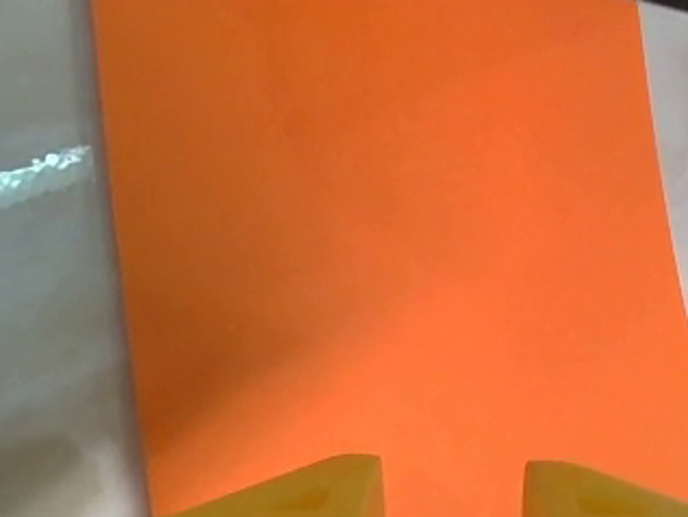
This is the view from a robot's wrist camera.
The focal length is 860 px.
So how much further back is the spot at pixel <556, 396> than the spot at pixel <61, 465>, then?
It's 3.9 cm deeper.
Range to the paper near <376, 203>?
12.5 cm from the camera.
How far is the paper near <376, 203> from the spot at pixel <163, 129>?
3.3 cm or so.
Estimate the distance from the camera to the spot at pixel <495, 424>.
Depth: 14.1 cm.
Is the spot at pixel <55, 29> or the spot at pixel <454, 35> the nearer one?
It's the spot at pixel <55, 29>.
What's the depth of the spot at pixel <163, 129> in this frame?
10.9 cm from the camera.
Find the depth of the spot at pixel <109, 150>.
Maybe 10.6 cm.
